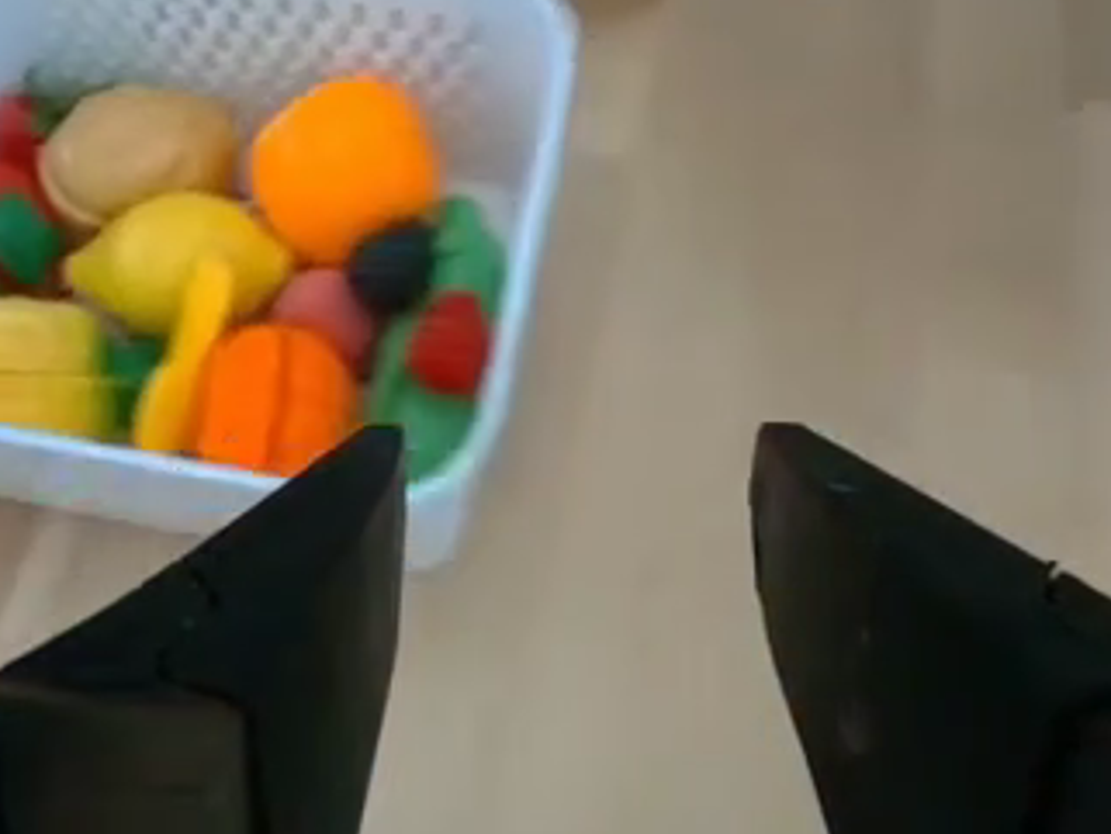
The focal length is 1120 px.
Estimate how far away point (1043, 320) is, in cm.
33.4
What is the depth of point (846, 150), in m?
0.366
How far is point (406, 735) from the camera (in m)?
0.265
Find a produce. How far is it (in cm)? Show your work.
Location: (133, 268)
Opposite edges: (125, 320), (238, 208)
Apparent span = √((238 − 125)² + (320 − 208)²) = 159 px
Actual span ≈ 4.3 cm
Depth = focal length × actual span / apparent span = 1120 × 4.3 / 159 = 30.3 cm
